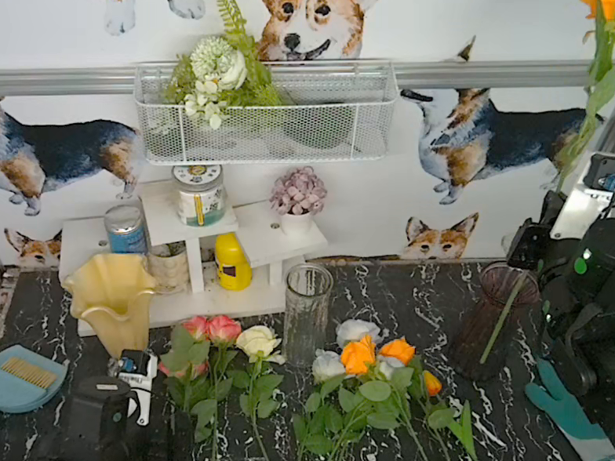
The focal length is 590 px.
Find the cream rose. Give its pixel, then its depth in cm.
(258, 346), 105.9 cm
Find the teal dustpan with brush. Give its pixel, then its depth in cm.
(15, 379), 105.2 cm
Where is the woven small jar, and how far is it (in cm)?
(169, 263), 113.7 cm
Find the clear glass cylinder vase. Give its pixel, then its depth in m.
(307, 294), 0.941 m
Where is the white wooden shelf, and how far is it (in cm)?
(236, 265), 111.2 cm
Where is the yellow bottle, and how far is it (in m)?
(235, 270), 1.122 m
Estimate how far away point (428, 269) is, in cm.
124.5
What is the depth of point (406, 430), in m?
0.950
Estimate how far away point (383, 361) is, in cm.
100.8
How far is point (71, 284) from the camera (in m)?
0.936
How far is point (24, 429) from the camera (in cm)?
100.6
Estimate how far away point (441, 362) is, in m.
1.084
